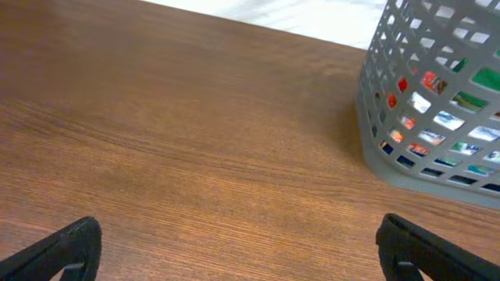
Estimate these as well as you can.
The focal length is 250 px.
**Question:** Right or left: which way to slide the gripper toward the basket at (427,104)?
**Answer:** right

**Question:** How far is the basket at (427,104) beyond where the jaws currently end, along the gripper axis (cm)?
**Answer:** 15.9

